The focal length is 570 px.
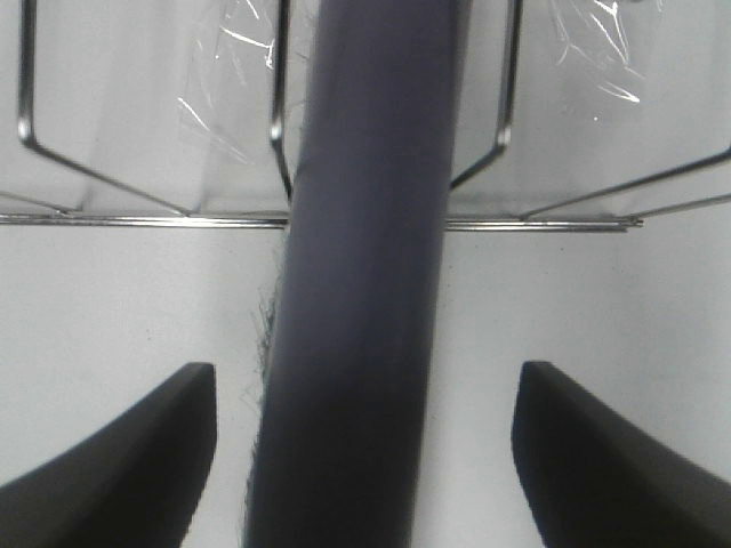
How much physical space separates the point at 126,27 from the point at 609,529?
7.70 inches

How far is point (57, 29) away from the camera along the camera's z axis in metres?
0.191

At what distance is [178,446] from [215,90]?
13.3cm

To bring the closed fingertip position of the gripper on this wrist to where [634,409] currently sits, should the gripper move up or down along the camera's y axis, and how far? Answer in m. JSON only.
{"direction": "down", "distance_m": 0.025}

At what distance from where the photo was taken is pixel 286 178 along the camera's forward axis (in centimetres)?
19.7

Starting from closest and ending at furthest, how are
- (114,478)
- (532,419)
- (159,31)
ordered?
(114,478)
(532,419)
(159,31)

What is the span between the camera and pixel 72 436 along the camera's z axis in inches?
7.73

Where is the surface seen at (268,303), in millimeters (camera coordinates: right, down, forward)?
(-34, 17, 199)

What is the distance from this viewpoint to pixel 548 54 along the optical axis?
201 mm

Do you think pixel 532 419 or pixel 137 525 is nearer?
pixel 137 525

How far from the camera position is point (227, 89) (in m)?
0.195

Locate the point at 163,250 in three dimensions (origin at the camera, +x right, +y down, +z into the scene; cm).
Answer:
(-6.9, -0.1, 19.6)

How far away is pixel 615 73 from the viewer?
7.98 inches

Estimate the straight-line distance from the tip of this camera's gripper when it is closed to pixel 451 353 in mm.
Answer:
89

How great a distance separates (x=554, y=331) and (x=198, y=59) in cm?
15.6

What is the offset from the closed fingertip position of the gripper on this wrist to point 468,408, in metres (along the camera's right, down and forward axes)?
(0.037, 0.024, 0.085)

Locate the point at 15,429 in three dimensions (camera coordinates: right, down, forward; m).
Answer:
(-0.118, 0.059, 0.195)

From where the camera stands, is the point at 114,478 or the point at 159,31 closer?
the point at 114,478

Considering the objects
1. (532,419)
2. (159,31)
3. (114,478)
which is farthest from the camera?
(159,31)

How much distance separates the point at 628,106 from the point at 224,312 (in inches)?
6.27

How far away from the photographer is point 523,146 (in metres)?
0.202

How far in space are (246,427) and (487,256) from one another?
10.4cm

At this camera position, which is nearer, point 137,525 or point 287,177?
point 137,525

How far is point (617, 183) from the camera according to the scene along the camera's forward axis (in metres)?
0.204

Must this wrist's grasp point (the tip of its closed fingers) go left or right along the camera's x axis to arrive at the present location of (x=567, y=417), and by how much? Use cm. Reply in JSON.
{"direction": "right", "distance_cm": 3.3}

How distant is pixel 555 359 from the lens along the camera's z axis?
206 mm

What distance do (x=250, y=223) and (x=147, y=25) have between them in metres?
0.074
